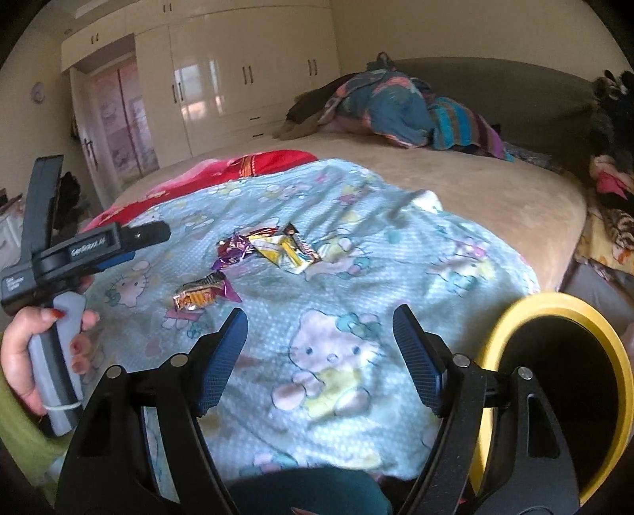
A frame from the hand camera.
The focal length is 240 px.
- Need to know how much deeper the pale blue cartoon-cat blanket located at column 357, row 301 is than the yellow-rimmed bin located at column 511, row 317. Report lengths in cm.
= 8.3
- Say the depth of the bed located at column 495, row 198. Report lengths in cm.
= 48.4
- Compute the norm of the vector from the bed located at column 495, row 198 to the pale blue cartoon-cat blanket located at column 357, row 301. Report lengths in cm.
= 50.2
